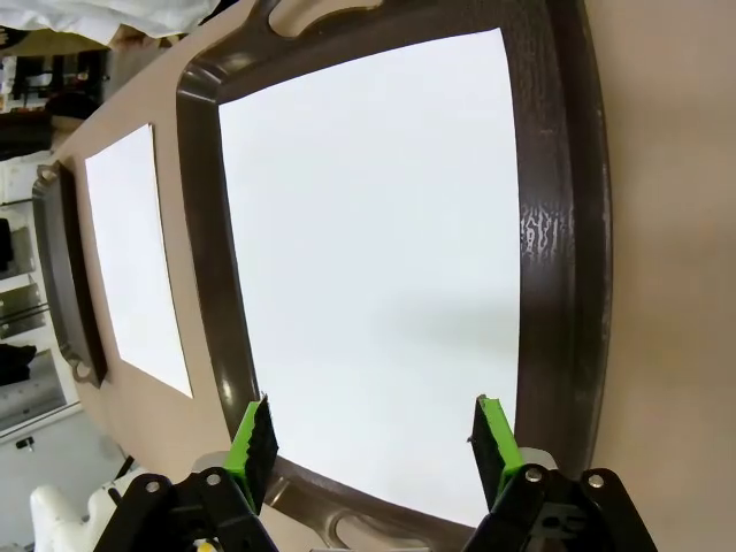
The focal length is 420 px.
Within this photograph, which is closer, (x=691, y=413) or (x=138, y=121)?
(x=691, y=413)

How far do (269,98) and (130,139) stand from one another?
0.241 m

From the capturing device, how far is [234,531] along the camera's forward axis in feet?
0.261

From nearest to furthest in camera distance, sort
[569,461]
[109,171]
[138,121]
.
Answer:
[569,461] → [138,121] → [109,171]

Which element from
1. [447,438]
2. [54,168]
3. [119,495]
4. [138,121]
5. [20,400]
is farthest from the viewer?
[20,400]

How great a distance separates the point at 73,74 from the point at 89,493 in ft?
14.200

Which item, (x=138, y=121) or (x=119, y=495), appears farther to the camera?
(x=119, y=495)

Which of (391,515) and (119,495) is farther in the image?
(119,495)

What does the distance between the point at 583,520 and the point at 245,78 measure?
303mm

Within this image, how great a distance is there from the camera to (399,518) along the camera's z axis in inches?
11.09

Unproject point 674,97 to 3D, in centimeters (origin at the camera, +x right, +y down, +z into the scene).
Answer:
(13.1, -8.3, 13.1)

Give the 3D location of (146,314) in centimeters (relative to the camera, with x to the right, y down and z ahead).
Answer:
(-26.6, 3.0, 44.3)

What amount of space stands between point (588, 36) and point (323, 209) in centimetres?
17.4

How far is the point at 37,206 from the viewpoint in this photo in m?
0.660

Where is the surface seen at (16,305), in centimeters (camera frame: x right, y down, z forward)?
(-355.9, 16.0, 306.9)

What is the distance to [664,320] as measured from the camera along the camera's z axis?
0.153 metres

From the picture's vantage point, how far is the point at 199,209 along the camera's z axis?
29.8cm

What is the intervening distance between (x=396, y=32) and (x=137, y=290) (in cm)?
41.1

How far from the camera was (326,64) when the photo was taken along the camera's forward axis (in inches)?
8.60

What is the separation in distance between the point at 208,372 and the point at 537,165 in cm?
35.1

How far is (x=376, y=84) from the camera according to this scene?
20.4 centimetres

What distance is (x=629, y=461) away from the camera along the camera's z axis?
17.3 cm

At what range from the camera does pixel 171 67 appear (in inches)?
12.39
